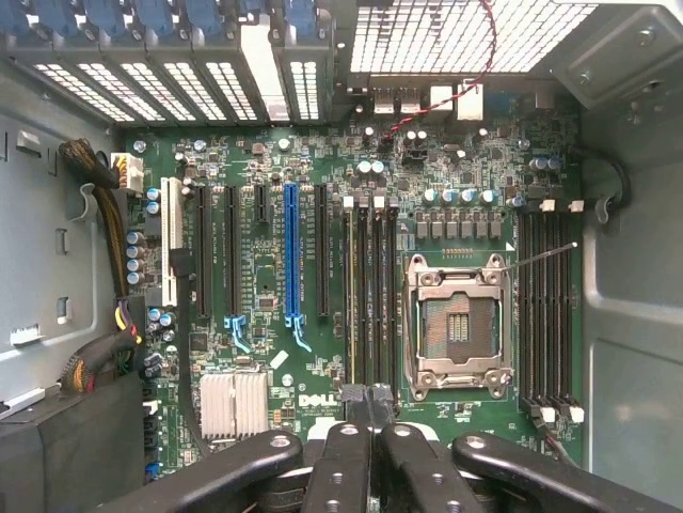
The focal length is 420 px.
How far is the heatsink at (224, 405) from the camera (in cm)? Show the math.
True size ≈ 4.4 cm
Edges: (200, 407), (266, 404)
Apparent size = √((266 - 200)² + (407 - 404)²) = 66 px
Distance from the camera = focal length · true size / apparent size = 420 · 4.4 / 66 = 28.0 cm
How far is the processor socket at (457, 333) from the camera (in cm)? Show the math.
True size ≈ 8.3 cm
Edges: (457, 269), (458, 387)
Apparent size = √((458 - 457)² + (387 - 269)²) = 118 px
Distance from the camera = focal length · true size / apparent size = 420 · 8.3 / 118 = 29.5 cm
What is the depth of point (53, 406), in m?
0.199
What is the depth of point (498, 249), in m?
0.299
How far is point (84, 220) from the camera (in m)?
0.252
